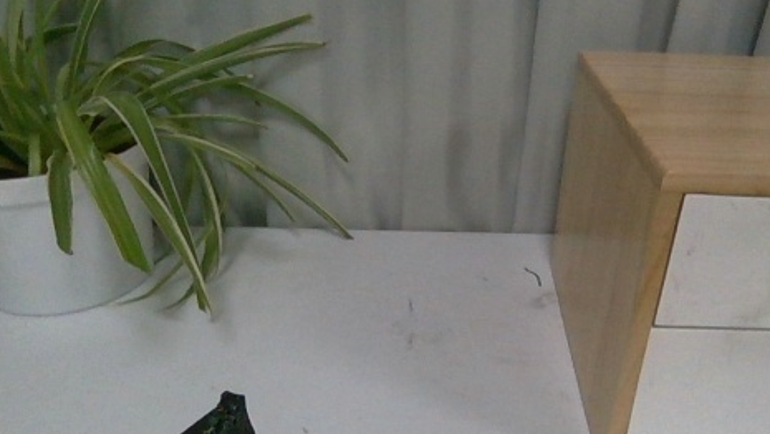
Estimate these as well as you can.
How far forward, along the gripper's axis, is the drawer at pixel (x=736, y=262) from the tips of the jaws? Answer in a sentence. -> Depth-wise, along the approach, the drawer at pixel (x=736, y=262) lies in front of the fingers by 8.7 in.
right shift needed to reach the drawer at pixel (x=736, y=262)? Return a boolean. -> true
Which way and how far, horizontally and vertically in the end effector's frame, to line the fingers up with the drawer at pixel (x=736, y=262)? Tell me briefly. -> Move the gripper 5.6 in right and 3.9 in down.
